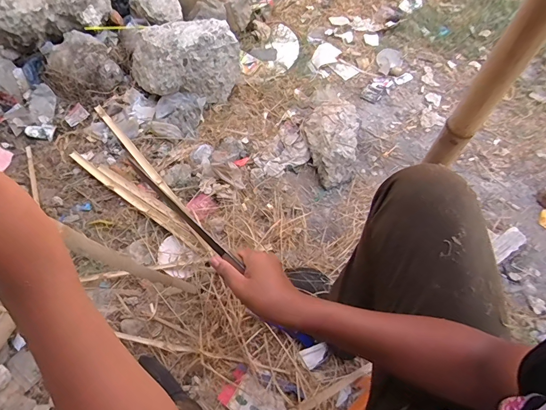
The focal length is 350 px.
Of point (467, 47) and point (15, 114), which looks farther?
point (467, 47)

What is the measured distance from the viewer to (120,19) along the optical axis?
124.0 centimetres

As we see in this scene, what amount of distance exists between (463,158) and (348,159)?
387mm

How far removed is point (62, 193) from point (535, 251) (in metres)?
1.281

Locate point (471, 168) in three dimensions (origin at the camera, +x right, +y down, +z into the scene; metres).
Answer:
(0.591, -0.108, 1.122)

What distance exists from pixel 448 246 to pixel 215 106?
0.936 meters

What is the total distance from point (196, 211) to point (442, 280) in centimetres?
69.2

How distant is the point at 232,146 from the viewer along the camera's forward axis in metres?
1.105

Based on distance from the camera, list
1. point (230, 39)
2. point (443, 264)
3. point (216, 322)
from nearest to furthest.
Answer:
point (443, 264) < point (216, 322) < point (230, 39)

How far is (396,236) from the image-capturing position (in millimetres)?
479

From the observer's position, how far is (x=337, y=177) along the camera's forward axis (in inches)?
41.47

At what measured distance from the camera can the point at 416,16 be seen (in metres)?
1.452

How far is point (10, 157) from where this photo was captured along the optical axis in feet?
3.364

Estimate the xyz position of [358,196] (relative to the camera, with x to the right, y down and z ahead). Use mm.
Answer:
(244, -25, 1051)

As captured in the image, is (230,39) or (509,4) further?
(509,4)

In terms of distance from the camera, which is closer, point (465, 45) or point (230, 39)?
point (230, 39)

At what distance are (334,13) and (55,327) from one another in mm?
1588

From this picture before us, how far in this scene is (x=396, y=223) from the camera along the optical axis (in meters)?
0.477

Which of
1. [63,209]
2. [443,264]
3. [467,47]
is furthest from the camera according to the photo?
[467,47]

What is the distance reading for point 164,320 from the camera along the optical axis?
831mm

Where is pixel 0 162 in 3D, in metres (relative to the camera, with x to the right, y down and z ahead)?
(-0.845, -0.130, 1.009)

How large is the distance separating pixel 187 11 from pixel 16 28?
0.586 metres

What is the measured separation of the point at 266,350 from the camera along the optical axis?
0.797 meters
